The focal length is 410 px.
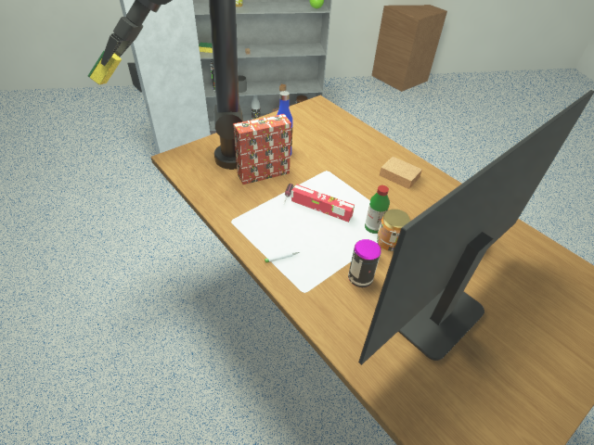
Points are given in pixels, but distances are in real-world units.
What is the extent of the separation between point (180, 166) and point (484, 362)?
3.503 ft

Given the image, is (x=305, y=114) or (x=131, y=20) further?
(x=305, y=114)

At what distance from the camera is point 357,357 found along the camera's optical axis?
91.6cm

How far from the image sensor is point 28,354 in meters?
1.83

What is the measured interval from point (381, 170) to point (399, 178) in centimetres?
6.7

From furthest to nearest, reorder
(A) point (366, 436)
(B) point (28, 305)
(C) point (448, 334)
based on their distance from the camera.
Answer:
(B) point (28, 305) → (A) point (366, 436) → (C) point (448, 334)

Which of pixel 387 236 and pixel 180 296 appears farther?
pixel 180 296

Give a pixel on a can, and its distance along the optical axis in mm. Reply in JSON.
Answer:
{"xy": [364, 262], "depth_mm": 977}

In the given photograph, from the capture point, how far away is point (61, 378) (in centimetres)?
176.1

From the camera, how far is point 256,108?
270.5 cm

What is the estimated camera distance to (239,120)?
125.9 cm

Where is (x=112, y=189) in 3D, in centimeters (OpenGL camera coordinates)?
(-119.8, 21.4, -263.8)

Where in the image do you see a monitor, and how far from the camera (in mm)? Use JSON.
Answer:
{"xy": [460, 245], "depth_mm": 762}

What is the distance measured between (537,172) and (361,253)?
419 mm

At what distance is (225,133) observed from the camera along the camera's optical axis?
4.199ft

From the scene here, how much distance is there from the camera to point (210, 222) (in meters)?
1.20

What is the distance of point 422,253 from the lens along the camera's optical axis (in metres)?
0.61

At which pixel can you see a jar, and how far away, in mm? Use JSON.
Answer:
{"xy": [391, 228], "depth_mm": 1083}

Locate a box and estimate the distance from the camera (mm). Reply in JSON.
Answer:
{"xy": [400, 172], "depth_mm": 1341}

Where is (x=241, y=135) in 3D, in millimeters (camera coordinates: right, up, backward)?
(-162, 255, -1192)

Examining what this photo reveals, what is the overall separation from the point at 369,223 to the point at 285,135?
14.88 inches
